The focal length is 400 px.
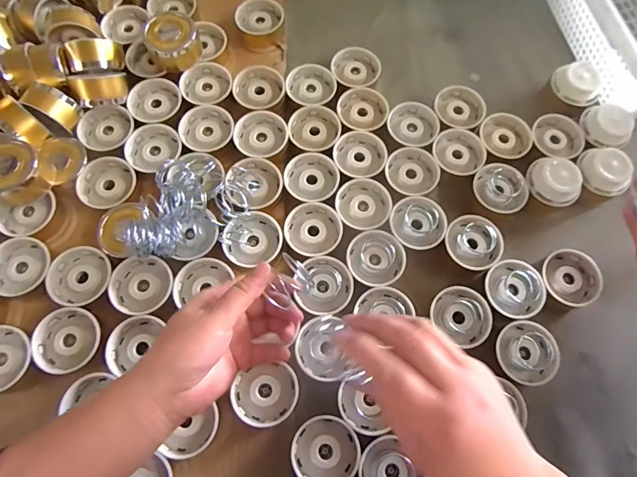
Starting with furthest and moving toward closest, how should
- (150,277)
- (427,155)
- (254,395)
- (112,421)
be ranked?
(427,155)
(150,277)
(254,395)
(112,421)

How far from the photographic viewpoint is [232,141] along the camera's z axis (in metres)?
0.498

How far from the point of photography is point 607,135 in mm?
509

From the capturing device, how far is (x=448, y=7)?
63.5cm

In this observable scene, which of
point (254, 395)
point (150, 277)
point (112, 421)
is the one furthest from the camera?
point (150, 277)

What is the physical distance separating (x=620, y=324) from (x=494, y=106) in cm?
32.3

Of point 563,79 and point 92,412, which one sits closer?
point 92,412

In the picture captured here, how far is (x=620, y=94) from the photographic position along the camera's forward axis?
530 mm

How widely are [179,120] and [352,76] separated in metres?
0.237

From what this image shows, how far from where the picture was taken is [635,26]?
23.06 inches

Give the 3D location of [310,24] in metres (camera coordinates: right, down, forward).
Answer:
(-0.011, -0.321, 0.618)

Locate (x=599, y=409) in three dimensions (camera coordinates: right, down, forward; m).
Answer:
(0.313, 0.191, 0.439)

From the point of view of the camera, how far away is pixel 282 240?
1.520ft

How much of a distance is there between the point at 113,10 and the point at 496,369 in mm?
668

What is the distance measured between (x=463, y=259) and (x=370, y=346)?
0.907ft

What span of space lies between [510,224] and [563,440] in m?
0.251

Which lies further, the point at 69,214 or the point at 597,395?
the point at 69,214

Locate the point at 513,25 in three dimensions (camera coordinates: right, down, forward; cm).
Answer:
(29.5, -32.2, 62.0)

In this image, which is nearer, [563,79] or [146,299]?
[146,299]

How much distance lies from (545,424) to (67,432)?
0.458 metres

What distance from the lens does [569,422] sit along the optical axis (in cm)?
43.3

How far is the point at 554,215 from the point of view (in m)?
0.513

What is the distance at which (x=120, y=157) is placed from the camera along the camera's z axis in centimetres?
49.5
